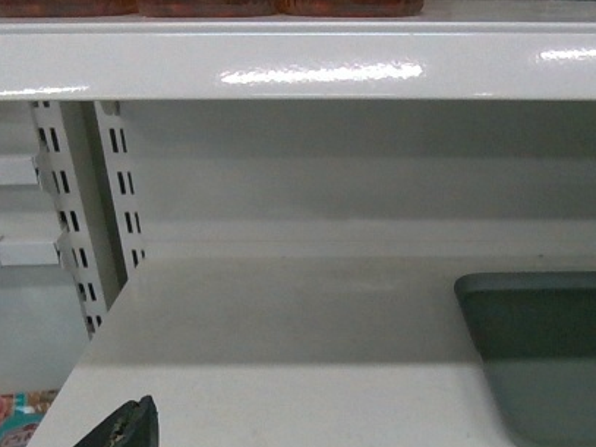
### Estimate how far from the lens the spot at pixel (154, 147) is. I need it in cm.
About 65 centimeters from the camera.

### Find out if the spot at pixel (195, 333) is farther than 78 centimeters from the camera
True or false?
false

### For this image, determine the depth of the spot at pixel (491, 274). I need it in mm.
Its depth is about 611 millimeters.

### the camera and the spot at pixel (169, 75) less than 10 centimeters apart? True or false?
false

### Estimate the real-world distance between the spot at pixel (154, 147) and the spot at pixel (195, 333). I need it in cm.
It's about 21 centimeters.

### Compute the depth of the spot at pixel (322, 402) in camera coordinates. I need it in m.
Roughly 0.47 meters.

